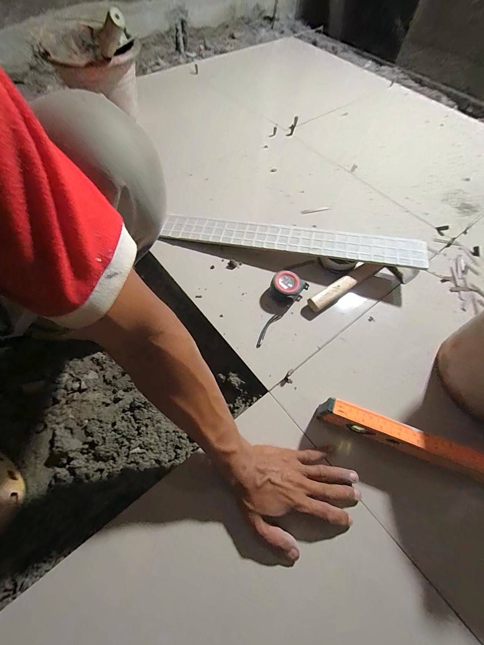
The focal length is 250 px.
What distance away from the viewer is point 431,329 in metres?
0.50

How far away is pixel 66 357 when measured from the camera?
514 mm

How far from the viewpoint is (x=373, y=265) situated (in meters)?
0.52

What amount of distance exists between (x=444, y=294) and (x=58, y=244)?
0.65 metres

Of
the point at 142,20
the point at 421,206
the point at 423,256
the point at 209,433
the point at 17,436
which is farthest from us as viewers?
the point at 142,20

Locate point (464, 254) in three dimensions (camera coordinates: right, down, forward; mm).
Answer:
(511, -151, 589)

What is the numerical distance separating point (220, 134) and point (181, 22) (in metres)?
0.47

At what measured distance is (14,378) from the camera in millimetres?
472

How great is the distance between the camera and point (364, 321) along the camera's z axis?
1.692 feet

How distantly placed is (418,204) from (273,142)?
50.9cm

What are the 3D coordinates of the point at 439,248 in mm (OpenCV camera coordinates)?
(466, -170, 604)

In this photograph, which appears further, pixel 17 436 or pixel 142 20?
pixel 142 20

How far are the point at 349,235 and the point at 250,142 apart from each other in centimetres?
70.6

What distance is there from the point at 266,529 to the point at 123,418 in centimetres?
29.6

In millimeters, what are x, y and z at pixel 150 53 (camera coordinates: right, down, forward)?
(-396, -1155, 1175)

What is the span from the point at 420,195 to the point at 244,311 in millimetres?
601

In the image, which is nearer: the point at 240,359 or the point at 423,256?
the point at 240,359

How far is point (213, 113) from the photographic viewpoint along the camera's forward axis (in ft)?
3.73

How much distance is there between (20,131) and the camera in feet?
0.46

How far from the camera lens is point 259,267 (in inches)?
22.56

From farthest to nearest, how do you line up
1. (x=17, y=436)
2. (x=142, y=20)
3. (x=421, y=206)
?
(x=142, y=20) > (x=421, y=206) > (x=17, y=436)

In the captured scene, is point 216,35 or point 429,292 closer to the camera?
point 429,292

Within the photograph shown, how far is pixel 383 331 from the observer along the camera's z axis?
513 millimetres
